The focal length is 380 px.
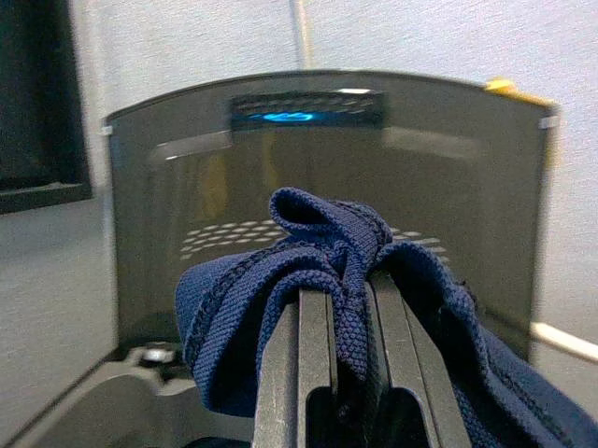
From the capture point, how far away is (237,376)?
90mm

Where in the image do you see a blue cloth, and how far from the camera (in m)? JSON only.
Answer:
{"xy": [279, 279], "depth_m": 0.089}

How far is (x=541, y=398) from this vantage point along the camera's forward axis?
0.087 meters

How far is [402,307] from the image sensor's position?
0.263ft

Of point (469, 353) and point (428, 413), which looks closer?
point (428, 413)

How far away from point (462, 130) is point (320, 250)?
0.297m

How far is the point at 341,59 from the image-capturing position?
51.5 cm

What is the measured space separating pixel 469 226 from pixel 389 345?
0.304 m

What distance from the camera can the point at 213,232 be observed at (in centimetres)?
39.6

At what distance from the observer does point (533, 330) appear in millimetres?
338

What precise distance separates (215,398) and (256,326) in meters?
0.020

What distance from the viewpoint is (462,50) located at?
0.481m

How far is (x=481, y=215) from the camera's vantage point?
33.8 cm

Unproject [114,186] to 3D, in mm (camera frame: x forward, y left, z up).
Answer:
(404, 198, 37)

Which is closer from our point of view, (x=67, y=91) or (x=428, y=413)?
(x=428, y=413)

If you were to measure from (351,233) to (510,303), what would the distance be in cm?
31.0

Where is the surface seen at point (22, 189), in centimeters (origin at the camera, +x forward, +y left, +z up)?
(50.9, 37.4, 4.2)

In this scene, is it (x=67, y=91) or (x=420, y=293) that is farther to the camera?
(x=67, y=91)
